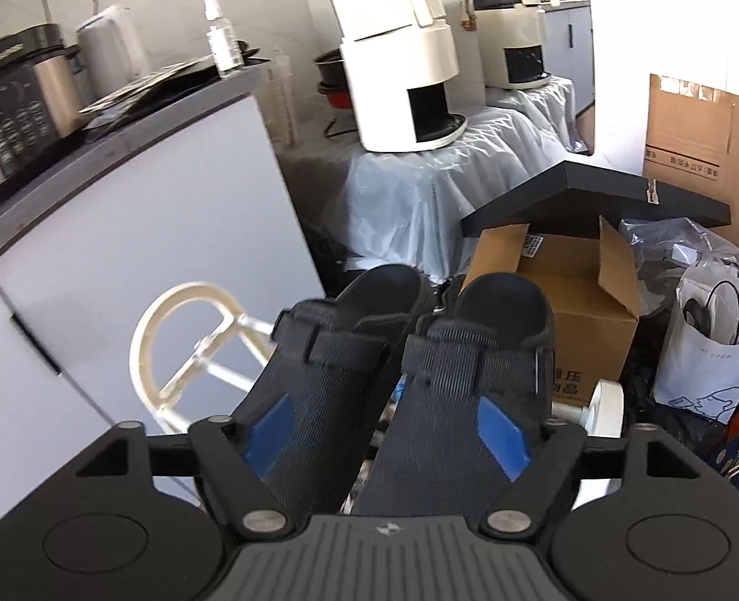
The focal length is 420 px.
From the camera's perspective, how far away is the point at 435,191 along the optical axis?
722 millimetres

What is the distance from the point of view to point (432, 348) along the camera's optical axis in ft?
0.828

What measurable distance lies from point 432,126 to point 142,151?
1.759 feet

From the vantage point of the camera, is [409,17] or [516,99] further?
[516,99]

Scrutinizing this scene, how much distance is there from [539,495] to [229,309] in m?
0.445

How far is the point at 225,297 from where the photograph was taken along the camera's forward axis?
455mm

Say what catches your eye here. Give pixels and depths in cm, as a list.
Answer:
- white cabinet (131, 236): 52.2 cm
- white shoe rack (181, 337): 63.9 cm
- white shopping bag (708, 359): 48.8 cm
- cardboard box (568, 286): 57.0 cm

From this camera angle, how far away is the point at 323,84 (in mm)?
981

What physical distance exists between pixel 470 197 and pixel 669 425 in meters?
0.599

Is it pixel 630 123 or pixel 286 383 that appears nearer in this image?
pixel 286 383

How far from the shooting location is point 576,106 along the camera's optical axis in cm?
117.7

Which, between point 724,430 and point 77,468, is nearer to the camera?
point 77,468

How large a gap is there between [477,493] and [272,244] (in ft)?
1.957

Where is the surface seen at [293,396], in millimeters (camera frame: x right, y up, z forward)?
(-52, -65, 276)

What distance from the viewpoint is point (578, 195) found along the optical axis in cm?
48.1

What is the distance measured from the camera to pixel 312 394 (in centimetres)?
27.5

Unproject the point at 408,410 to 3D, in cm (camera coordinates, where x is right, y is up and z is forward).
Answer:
(2.3, -6.6, 24.4)

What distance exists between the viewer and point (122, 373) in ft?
1.870
